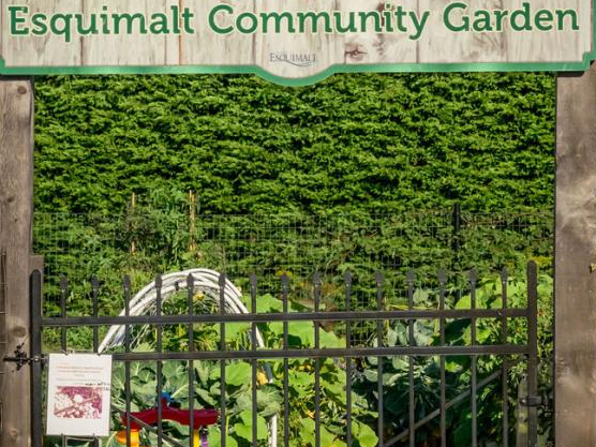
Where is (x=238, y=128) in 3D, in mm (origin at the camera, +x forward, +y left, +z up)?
(11125, 563, 902)

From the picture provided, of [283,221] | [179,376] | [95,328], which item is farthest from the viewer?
[283,221]

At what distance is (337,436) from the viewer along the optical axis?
7260mm

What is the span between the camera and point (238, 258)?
1055cm

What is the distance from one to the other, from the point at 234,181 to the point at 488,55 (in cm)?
582

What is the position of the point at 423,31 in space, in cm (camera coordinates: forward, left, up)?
(553, -59, 90)

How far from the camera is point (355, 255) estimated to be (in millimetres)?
10774

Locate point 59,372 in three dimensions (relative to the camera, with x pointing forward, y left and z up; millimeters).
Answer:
(5381, 1093, -683)

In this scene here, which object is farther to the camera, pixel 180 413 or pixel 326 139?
pixel 326 139

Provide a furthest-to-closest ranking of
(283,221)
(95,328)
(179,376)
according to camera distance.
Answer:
1. (283,221)
2. (179,376)
3. (95,328)

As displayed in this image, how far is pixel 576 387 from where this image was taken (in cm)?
566

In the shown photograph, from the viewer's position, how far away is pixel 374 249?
10.7 metres

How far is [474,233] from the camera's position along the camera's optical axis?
10.6 metres

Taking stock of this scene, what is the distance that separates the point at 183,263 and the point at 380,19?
4996 mm

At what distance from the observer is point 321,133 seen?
36.5 feet

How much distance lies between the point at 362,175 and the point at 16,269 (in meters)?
5.89

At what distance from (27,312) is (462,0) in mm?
2535

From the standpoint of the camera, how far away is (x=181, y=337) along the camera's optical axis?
307 inches

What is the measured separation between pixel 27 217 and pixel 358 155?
5829mm

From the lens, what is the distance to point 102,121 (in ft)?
36.5

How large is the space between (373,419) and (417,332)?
33.3 inches

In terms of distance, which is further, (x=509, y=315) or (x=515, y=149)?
(x=515, y=149)

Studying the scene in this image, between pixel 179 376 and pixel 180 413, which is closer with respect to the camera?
pixel 180 413
